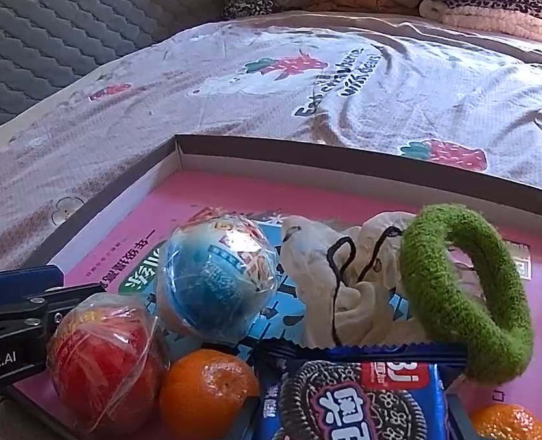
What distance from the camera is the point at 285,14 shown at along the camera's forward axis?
106.0cm

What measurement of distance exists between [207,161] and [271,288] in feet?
0.604

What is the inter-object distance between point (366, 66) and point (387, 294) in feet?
1.428

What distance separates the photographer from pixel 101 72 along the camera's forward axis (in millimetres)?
712

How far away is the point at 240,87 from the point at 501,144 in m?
0.301

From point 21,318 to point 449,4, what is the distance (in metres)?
1.120

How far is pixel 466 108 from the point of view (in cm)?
37.3

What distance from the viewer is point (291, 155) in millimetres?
284

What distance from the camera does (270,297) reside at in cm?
15.6

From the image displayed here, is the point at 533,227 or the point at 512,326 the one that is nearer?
the point at 512,326

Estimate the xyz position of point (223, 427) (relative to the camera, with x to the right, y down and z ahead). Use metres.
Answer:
(-0.019, 0.068, 0.121)

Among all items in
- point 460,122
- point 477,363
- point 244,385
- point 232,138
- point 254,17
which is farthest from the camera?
point 254,17

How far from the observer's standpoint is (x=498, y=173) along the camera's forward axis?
278mm

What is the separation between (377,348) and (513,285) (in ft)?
0.252

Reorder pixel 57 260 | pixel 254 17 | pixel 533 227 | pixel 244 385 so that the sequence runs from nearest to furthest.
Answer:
pixel 244 385 → pixel 533 227 → pixel 57 260 → pixel 254 17

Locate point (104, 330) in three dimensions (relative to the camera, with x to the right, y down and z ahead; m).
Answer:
(-0.060, 0.035, 0.129)

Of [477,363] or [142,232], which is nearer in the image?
[477,363]

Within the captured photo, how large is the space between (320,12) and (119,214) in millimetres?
1006

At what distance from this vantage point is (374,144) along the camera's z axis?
0.332m

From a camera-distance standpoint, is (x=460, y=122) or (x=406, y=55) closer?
(x=460, y=122)

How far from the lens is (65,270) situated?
0.240 metres

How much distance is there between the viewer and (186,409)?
12.6cm

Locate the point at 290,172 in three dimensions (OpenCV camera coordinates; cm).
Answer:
(1.3, -3.4, 28.6)
